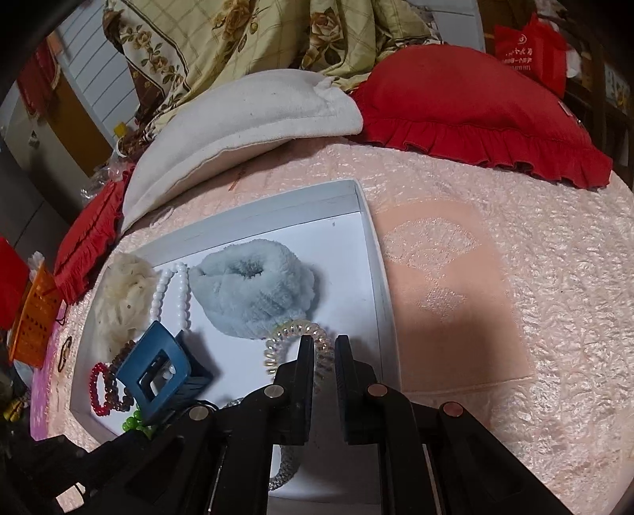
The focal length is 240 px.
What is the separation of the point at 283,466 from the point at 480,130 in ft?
1.045

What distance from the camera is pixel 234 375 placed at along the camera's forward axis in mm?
145

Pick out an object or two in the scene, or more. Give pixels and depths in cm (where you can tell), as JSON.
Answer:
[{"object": "clear spiral hair tie", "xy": [293, 333]}, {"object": "blue scrunchie", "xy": [254, 285], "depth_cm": 11.8}, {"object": "tray", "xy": [377, 277]}, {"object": "orange basket", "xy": [32, 317]}]

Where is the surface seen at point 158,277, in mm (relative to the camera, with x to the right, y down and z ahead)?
(-171, -3, 220)

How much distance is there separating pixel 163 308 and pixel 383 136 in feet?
0.939

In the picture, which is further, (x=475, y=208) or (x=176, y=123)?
(x=176, y=123)

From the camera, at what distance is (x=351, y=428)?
6.7cm

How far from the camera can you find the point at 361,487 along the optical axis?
91mm

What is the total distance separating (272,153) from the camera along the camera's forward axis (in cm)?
29.8

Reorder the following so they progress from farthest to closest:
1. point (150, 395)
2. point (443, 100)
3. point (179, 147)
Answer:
point (179, 147) > point (443, 100) > point (150, 395)

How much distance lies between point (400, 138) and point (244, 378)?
263mm

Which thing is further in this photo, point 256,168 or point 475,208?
point 256,168

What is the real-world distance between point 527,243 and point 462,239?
0.185 feet

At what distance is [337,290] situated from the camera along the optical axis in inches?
6.18

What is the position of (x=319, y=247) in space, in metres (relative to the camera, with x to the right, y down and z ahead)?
(0.000, -0.025, 0.181)

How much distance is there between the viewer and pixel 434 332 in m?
0.122

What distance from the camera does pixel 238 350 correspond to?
154 millimetres

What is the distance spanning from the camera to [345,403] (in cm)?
7.6
